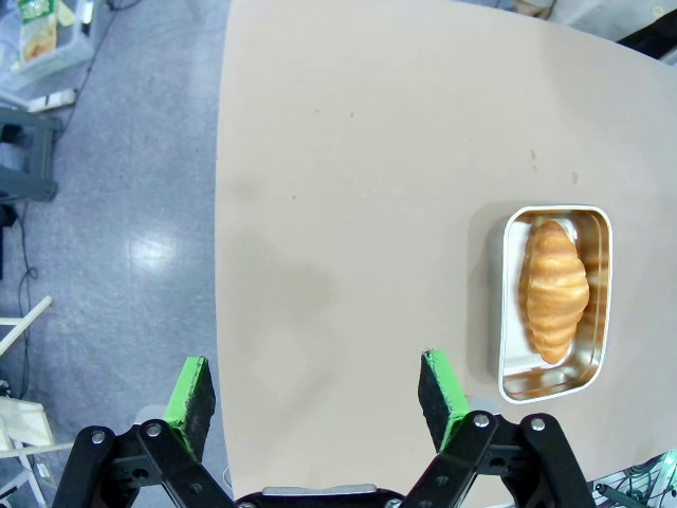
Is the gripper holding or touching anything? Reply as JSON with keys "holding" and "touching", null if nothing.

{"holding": null, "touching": null}

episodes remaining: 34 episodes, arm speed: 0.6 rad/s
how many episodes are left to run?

34 episodes

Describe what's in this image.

A gripper with black and green fingers is open over a beige table, where a croissant sits in a silvery metal tray to the right, with a grey-blue floor visible on the left.

Distance of the spot at (151,309) relative to the spot at (603,286) in cm? Answer in a sentence.

They're about 128.9 centimetres apart.

Along the viewing direction, how far away is the lidless container near (497,319) in cm? Tell me briefly.

Looks like 35.9 centimetres.

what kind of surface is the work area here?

A plain beige tabletop

Can you estimate how far the spot at (505,257) is from the lidless container near (497,319) in cm? Answer in a sentence.

My estimate is 6.7 centimetres.

Distance between the spot at (270,340) and the spot at (563,82) please
Report lengths in cm. Tell me briefly.

Around 42.4 centimetres, point to point.

